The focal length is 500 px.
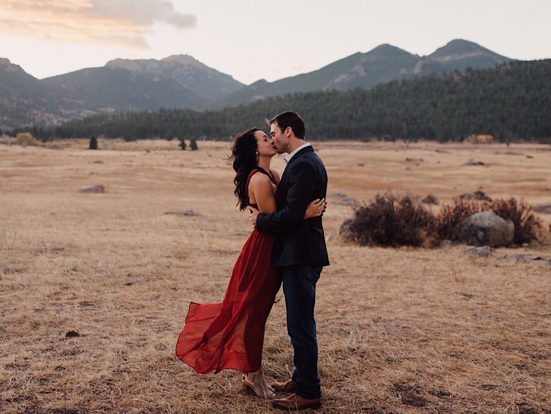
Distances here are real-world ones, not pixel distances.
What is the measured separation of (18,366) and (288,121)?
12.1ft

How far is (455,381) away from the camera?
16.5 ft

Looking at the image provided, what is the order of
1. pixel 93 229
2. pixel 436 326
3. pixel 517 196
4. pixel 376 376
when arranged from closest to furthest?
pixel 376 376 → pixel 436 326 → pixel 93 229 → pixel 517 196

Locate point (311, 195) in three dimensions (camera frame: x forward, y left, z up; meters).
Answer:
(4.07, -0.29, 0.09)

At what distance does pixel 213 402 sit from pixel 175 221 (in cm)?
1272

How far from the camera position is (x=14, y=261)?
9.64 meters

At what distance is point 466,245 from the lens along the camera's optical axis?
1345 centimetres

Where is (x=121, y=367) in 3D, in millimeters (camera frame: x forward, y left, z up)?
(5099, 1576, -1634)

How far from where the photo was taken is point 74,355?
17.7ft

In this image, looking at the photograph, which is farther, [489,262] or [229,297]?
[489,262]

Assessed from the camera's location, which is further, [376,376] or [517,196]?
[517,196]

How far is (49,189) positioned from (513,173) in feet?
118

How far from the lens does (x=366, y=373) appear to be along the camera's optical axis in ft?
17.0

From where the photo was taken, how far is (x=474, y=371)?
528 centimetres

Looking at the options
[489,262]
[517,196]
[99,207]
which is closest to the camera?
[489,262]

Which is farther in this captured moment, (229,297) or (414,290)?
(414,290)

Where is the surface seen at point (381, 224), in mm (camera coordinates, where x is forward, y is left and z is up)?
(13340, -2819, -450)

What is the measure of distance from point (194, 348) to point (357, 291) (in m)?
4.61

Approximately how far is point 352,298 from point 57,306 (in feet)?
14.6

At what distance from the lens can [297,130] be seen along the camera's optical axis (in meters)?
4.14

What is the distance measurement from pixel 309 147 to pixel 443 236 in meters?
11.0

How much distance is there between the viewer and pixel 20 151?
55.0m

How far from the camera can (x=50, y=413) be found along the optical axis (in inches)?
163
